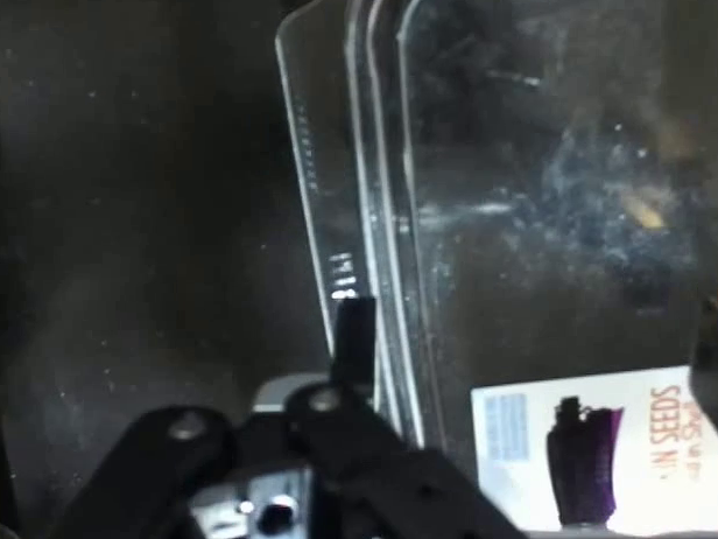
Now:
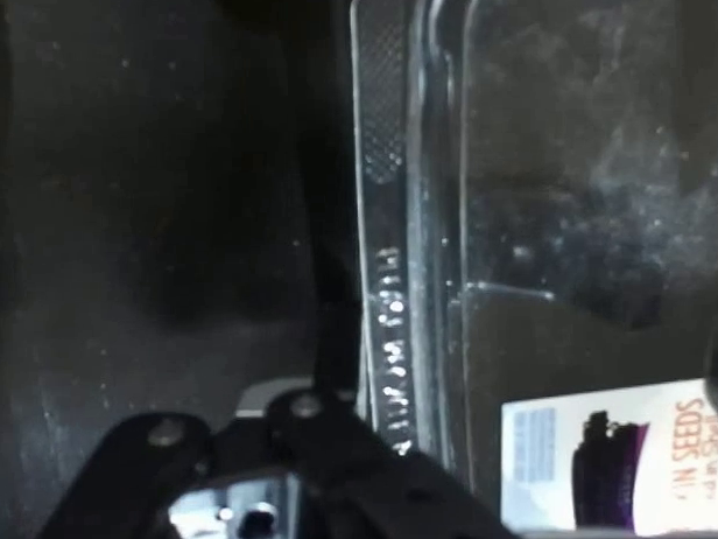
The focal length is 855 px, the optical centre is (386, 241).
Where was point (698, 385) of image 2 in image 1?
[676, 374]
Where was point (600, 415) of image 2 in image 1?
[572, 400]
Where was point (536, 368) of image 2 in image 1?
[503, 356]
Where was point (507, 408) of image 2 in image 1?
[477, 393]
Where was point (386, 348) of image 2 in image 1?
hidden
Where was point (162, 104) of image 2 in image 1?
[128, 130]
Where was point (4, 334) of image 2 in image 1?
[18, 328]
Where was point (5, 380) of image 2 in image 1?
[24, 366]
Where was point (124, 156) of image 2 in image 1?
[100, 177]
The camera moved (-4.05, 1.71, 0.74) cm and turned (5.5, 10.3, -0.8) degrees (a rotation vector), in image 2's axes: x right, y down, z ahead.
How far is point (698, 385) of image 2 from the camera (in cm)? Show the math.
In image 1: (676, 374)
Lens distortion: small
Without the rotation = (676, 374) rotated by (-5.5, -10.3, 0.8) degrees = (514, 455)
Parallax in x = 514 - 698 = -184 px
Pixels from centre = 514 - 386 = 128 px
Depth = (focal length * move right - pixels from centre * move ahead) / parallax = (855 * (-4.05) - 128 * 0.74) / (-184) = (-3462.75 - 94.72) / (-184) = -3557.47 / (-184) = 19.3 cm
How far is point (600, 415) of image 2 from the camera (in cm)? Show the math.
In image 1: (572, 400)
Lens distortion: small
Without the rotation = (572, 400) rotated by (-5.5, -10.3, 0.8) degrees = (415, 484)
Parallax in x = 415 - 600 = -185 px
Pixels from centre = 415 - 386 = 29 px
Depth = (focal length * move right - pixels from centre * move ahead) / parallax = (855 * (-4.05) - 29 * 0.74) / (-185) = (-3462.75 - 21.46) / (-185) = -3484.21 / (-185) = 18.8 cm
